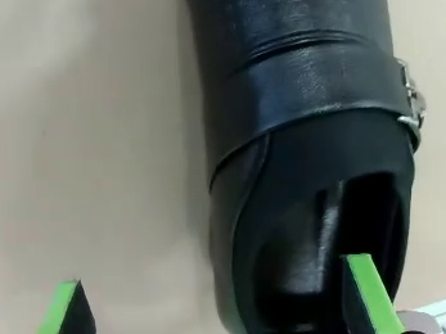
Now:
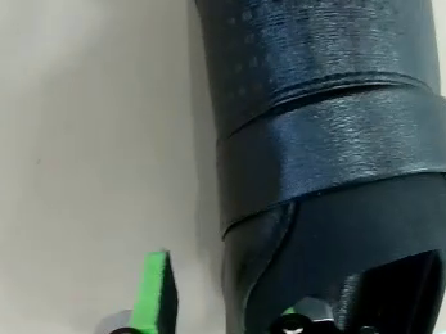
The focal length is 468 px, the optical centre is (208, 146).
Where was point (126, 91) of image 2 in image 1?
[117, 87]
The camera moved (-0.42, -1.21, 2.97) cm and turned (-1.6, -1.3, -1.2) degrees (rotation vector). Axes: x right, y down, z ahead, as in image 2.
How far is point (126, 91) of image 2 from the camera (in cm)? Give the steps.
Match in image 1: (117, 87)
Lens distortion: small
Without the rotation = (117, 87) rotated by (1.6, 1.3, 1.2) degrees = (129, 72)
Shift in y = 72 - 91 = -19 px
Pixels from centre = 72 - 146 = -74 px
Depth = (focal length * move down - pixels from centre * move ahead) / shift = (468 * (-1.21) - (-74) * 2.97) / (-19) = (-566.28 - (-219.78)) / (-19) = -346.5 / (-19) = 18.2 cm
